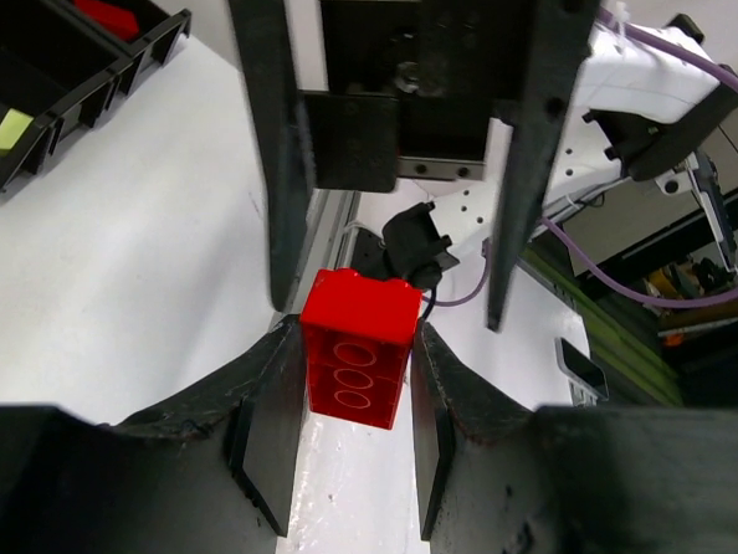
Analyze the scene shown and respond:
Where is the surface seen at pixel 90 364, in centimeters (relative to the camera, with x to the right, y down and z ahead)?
(-22.5, 7.1, 39.5)

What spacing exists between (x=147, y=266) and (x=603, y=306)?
12.344 ft

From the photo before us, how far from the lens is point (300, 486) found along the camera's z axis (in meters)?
0.454

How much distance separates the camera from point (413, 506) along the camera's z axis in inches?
20.85

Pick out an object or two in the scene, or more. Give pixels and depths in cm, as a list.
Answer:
- red brick [360, 360]: 14.6 cm
- tray [129, 61]: 47.9 cm

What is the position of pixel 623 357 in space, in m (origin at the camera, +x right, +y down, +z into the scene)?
(1.809, 0.570, 3.419)

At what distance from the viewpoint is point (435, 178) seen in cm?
23.0

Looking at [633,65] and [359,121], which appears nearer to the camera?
[359,121]

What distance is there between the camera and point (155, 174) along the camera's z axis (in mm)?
532

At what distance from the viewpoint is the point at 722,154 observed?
9.337ft

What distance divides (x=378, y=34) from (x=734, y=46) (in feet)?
2.363

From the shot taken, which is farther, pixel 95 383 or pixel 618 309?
pixel 618 309

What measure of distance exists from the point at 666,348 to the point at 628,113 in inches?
170.49

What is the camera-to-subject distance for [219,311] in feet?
1.632

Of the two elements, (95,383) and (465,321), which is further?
(465,321)

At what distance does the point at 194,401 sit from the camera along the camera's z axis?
0.273ft

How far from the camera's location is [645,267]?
3.370 meters

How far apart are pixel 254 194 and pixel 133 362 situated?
0.884 ft
